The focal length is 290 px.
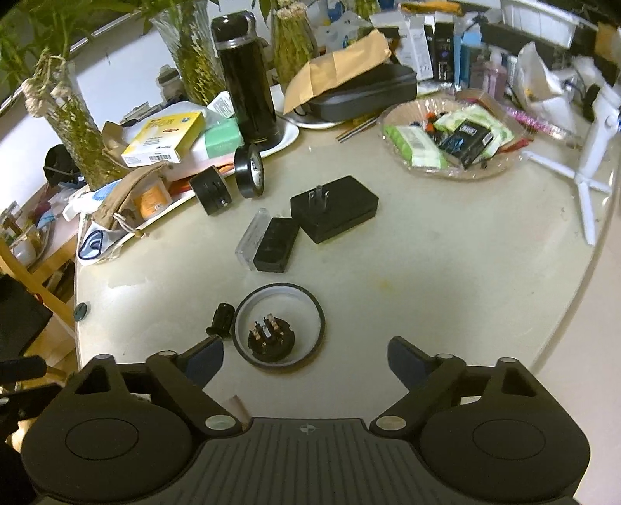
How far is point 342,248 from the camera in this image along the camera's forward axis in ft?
1.021

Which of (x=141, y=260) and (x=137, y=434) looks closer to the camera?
(x=137, y=434)

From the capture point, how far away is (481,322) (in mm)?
235

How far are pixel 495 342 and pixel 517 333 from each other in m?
0.028

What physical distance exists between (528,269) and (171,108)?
60.8cm

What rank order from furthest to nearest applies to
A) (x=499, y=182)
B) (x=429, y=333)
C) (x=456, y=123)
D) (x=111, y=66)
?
(x=111, y=66) → (x=456, y=123) → (x=499, y=182) → (x=429, y=333)

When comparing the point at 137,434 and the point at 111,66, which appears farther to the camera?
the point at 111,66

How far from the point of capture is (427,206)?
1.076ft

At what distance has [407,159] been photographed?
348 millimetres

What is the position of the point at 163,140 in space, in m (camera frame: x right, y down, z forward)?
(-0.213, -0.190, 0.361)

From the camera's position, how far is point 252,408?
8.93 inches

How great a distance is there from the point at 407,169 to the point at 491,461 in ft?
1.295

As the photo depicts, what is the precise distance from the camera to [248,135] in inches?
16.94

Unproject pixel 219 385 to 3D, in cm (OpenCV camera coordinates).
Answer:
(-8.1, 10.7, 24.3)

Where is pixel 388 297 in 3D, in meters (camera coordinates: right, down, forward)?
(0.076, 0.027, 0.268)

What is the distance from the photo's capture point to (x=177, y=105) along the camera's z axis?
0.443m

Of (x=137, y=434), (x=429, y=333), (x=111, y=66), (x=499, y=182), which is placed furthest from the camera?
(x=111, y=66)

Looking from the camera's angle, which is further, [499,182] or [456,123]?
[456,123]

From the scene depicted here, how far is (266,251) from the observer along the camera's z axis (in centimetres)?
30.5

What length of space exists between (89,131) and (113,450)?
576 millimetres

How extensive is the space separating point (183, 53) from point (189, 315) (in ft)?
1.478

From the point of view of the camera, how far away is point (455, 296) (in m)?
0.255

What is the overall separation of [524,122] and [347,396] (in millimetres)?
558
